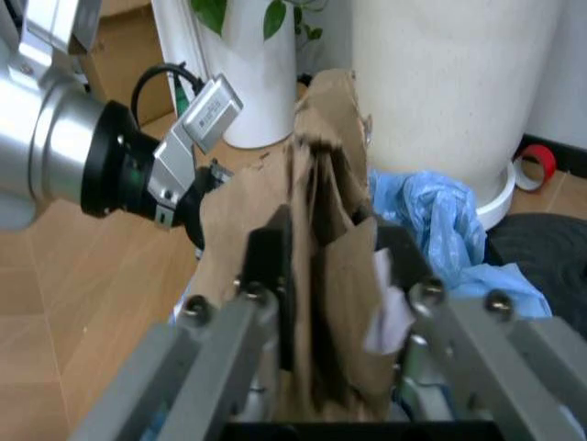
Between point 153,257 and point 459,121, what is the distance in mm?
837

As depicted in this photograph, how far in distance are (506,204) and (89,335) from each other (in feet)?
3.438

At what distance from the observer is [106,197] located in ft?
0.729

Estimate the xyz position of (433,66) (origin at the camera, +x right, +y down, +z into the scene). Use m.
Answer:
(0.260, -0.211, 0.533)

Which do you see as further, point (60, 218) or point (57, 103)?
point (60, 218)

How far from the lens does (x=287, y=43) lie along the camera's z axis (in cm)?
111.2

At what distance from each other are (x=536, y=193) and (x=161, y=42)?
4.820 feet

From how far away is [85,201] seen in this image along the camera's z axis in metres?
0.222

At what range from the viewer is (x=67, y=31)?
193 millimetres

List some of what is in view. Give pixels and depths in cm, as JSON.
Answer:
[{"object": "crumpled brown paper", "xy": [320, 231], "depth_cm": 12.4}]

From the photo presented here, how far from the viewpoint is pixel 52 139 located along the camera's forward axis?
0.200 m

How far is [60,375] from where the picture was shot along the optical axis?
2.225 ft

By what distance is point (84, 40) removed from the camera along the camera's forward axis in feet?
0.680

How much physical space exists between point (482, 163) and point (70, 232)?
4.165 feet

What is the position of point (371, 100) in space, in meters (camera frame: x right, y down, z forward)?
(0.179, -0.199, 0.646)

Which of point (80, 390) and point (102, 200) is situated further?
point (80, 390)

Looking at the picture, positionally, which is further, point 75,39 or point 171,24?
point 171,24

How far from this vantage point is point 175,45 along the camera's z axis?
1354 millimetres
